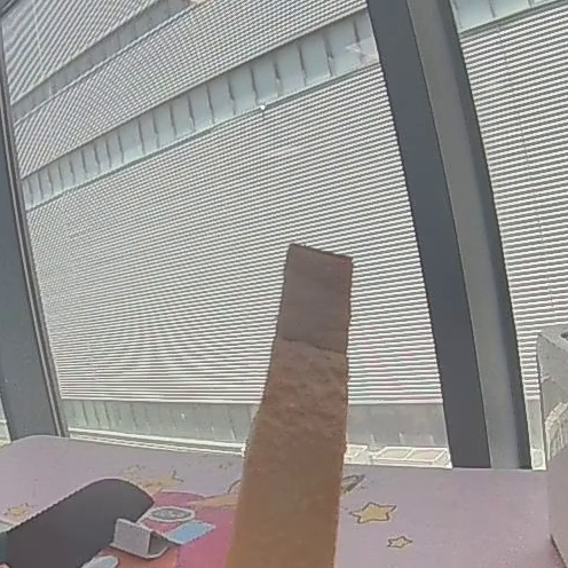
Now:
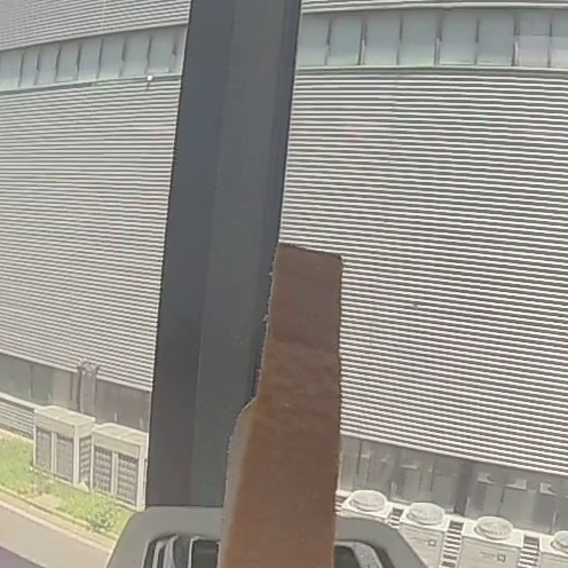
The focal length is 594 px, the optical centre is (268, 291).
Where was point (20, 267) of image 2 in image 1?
[272, 271]
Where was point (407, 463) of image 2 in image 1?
out of view
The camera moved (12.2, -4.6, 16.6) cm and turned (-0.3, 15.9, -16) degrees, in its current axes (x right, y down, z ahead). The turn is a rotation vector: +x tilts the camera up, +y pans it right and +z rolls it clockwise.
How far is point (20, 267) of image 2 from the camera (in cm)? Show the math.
In image 1: (272, 271)
Lens distortion: too large to triangulate
Estimated depth ≈ 94.7 cm
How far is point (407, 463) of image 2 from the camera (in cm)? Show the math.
In image 1: out of view, so can't triangulate
Estimated depth ≈ 66.6 cm
